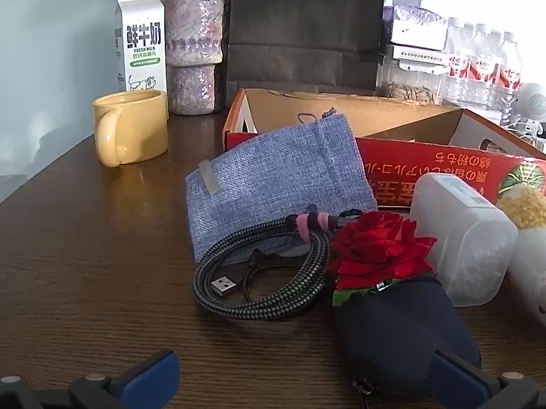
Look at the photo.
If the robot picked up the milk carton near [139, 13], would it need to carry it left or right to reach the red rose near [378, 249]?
right
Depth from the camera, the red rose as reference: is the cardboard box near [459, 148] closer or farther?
farther
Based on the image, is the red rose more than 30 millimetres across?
yes
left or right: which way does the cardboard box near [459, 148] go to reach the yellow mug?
left
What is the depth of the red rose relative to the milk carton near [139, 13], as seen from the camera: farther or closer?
closer
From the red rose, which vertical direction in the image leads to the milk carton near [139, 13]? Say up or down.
up
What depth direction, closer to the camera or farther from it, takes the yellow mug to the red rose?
closer
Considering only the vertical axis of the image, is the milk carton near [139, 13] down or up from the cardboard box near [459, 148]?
up
